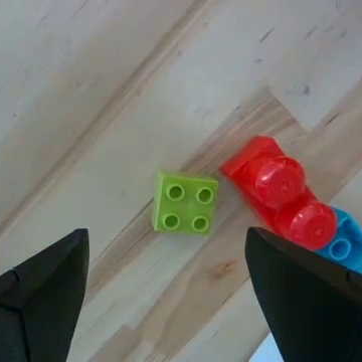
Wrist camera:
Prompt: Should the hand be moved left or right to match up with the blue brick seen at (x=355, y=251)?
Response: right

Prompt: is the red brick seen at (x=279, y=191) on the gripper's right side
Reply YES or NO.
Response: YES

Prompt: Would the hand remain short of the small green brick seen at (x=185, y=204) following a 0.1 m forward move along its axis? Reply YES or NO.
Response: NO

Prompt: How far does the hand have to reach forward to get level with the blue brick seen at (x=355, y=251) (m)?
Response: 0.071

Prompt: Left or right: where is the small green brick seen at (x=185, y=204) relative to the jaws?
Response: right

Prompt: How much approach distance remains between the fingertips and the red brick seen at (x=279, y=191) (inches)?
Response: 2.2

